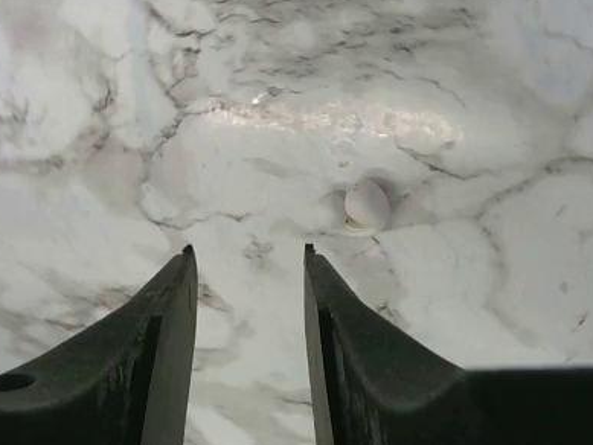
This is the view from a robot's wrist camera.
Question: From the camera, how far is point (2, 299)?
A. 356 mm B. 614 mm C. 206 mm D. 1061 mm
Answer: A

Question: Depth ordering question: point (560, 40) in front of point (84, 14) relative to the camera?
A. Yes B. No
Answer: A

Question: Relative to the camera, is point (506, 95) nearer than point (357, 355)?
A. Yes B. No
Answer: B

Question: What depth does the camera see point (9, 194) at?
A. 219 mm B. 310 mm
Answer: B

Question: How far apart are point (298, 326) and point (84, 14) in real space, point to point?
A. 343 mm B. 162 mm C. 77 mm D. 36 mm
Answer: B

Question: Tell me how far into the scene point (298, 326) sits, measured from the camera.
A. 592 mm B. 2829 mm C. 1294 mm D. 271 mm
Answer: D

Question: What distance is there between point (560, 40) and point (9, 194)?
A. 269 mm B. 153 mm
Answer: A

